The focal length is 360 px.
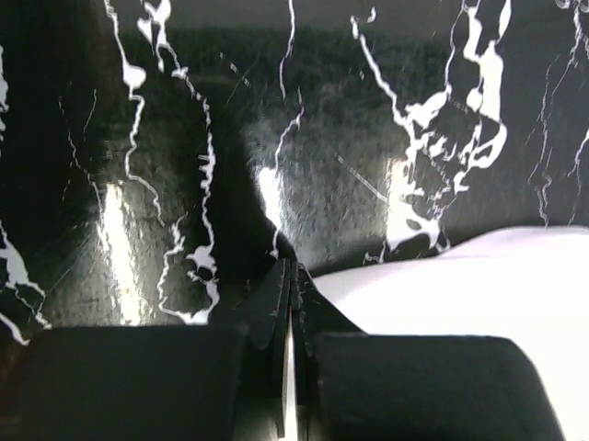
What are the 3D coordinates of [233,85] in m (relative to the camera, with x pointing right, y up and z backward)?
(-0.022, 0.049, -0.127)

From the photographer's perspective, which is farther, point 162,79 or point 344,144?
point 344,144

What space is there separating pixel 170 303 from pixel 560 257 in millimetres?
179

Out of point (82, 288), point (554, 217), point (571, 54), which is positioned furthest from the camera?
point (554, 217)

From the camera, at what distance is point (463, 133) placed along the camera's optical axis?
6.13 inches

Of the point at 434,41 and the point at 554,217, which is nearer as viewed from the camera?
the point at 434,41

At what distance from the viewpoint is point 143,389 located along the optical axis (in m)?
0.033

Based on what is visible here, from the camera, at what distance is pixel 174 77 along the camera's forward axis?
121 millimetres

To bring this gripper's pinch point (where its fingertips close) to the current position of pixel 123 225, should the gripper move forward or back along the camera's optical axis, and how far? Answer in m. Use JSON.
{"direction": "back", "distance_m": 0.018}

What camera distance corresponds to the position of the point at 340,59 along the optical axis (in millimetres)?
133

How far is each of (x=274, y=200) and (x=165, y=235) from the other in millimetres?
44

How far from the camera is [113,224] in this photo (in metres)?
0.130

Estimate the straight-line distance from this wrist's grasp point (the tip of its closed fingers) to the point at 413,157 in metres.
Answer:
0.071

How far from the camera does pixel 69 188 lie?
0.123m

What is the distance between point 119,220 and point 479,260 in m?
0.153

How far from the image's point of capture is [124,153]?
0.408 ft

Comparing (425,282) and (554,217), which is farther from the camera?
(554,217)

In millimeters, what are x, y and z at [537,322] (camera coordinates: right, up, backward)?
(122, -49, -178)

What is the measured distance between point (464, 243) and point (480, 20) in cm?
9.7

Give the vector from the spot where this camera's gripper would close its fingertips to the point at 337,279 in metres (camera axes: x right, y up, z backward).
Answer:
(0.020, -0.005, -0.010)

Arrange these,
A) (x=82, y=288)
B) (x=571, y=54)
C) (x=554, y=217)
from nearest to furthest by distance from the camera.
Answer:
(x=82, y=288), (x=571, y=54), (x=554, y=217)

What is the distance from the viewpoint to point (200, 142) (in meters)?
0.130

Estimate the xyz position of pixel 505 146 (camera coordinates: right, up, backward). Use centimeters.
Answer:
(9.6, 3.6, -16.3)

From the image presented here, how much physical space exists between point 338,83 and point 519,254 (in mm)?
115

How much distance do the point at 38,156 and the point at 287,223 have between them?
0.090 metres

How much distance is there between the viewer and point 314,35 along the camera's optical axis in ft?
0.422

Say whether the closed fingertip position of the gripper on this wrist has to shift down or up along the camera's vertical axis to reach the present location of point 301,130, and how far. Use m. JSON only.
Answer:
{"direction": "up", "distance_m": 0.055}
